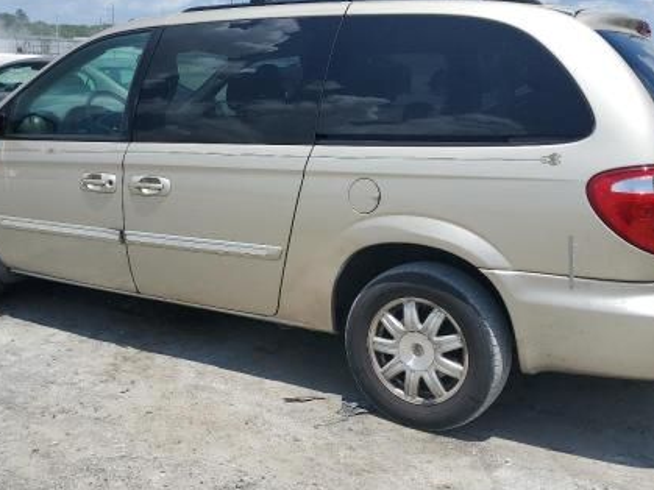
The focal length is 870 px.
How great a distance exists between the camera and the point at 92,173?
15.4 ft

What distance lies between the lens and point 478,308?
366 cm

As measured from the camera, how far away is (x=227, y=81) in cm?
433

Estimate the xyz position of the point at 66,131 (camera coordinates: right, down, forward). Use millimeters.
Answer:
(-1467, -637, 4912)

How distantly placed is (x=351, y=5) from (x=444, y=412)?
193 cm

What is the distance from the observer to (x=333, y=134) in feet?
13.0

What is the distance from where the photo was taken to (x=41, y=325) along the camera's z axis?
17.5 ft

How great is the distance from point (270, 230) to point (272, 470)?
1138mm

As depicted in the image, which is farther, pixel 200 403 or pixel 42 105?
pixel 42 105

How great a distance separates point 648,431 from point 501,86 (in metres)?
1.74

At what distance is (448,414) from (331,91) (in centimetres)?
155

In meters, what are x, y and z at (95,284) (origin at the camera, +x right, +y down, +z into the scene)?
(-1.30, 0.22, 4.94)

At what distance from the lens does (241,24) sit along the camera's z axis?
439 cm

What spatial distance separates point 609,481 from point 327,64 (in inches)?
86.0

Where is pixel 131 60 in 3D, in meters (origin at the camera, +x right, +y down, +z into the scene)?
(-1.06, -1.01, 4.74)

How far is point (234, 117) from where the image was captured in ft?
14.0

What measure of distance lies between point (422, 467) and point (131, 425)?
52.5 inches

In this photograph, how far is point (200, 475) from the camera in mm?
3545

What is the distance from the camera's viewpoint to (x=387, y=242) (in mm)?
3838

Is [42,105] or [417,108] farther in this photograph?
[42,105]

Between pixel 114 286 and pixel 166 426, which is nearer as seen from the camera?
pixel 166 426
